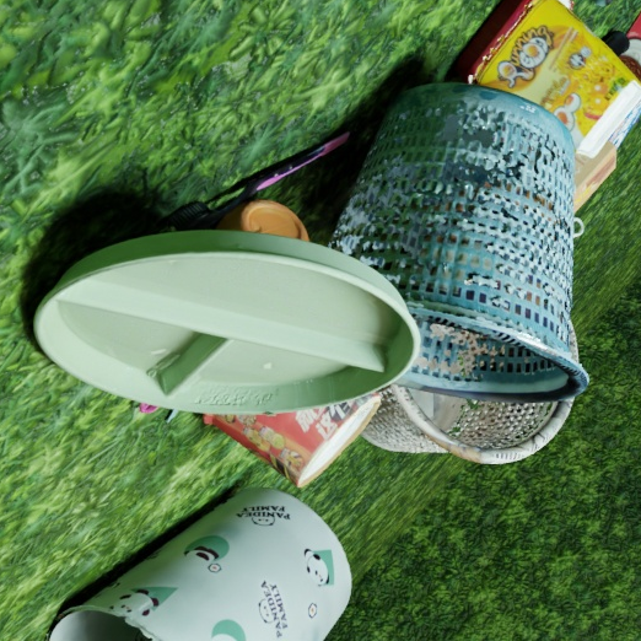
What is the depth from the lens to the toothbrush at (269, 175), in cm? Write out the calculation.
Edge pixels: (164, 222), (351, 136)
Physical size across the line of sight ~ 14.2 cm
Apparent size = sqrt((351 - 164)**2 + (222 - 136)**2) = 206 px
Focal length ~ 1130 px
Distance = focal length * physical size / apparent size = 1130 * 14.2 / 206 = 77.9 cm
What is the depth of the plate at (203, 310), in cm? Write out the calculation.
Edge pixels: (37, 310), (419, 334)
Physical size across the line of sight ~ 23.5 cm
Apparent size = sqrt((419 - 37)**2 + (334 - 310)**2) = 383 px
Distance = focal length * physical size / apparent size = 1130 * 23.5 / 383 = 69.3 cm
